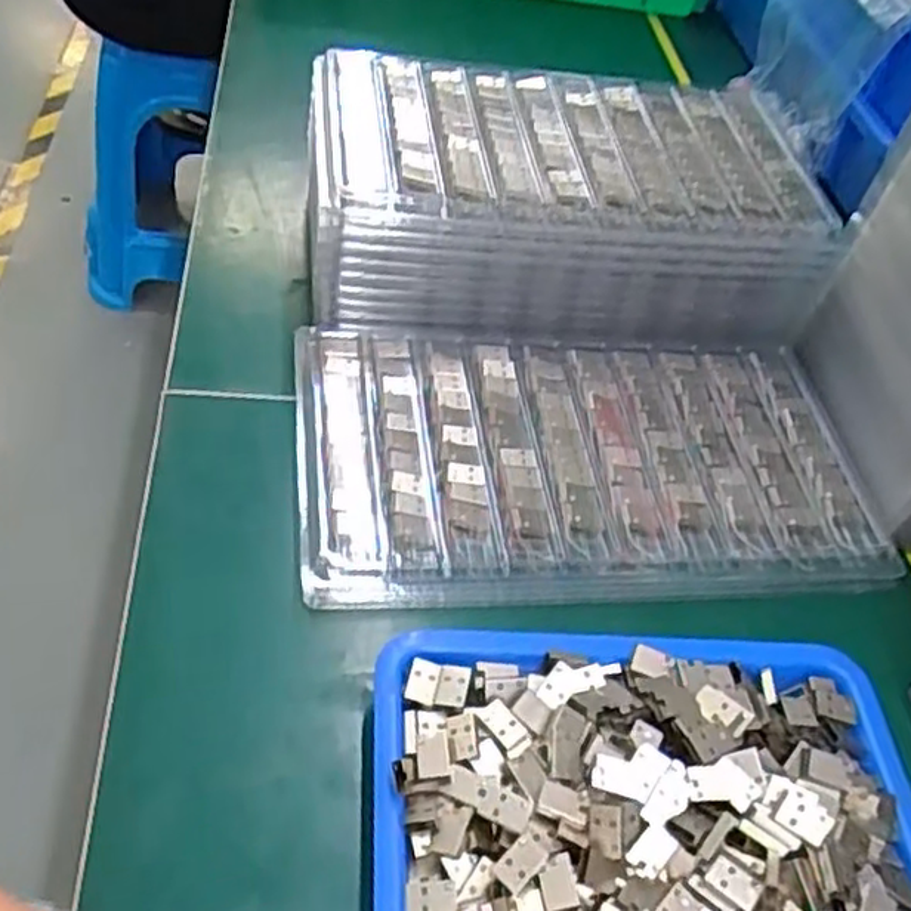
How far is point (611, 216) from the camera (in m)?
0.51
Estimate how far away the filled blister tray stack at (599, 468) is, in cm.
47.1
